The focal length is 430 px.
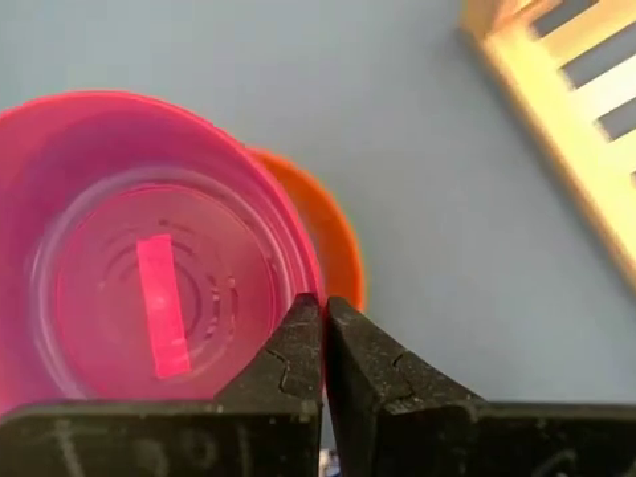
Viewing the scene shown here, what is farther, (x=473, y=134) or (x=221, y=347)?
(x=473, y=134)

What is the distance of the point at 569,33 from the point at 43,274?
22.5cm

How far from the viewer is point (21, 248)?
12.6cm

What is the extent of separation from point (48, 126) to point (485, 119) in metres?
0.18

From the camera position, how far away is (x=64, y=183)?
0.12m

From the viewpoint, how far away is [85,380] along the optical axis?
0.13 m

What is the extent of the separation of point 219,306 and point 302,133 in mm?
119

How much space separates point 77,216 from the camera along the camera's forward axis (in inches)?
5.18

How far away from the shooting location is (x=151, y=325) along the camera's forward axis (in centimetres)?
13.4

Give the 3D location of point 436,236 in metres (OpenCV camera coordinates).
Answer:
(0.055, -0.001, 0.208)

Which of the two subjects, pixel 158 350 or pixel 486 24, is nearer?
pixel 158 350

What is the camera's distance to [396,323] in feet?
0.70

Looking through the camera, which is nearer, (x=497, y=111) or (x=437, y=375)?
(x=437, y=375)

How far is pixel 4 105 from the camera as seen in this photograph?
0.27 meters

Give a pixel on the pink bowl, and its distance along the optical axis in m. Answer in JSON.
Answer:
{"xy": [105, 292], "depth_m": 0.134}

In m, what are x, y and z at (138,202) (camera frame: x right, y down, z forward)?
(-0.058, -0.012, 0.132)

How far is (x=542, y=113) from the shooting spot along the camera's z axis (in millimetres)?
189

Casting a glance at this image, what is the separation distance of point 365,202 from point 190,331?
0.11 metres
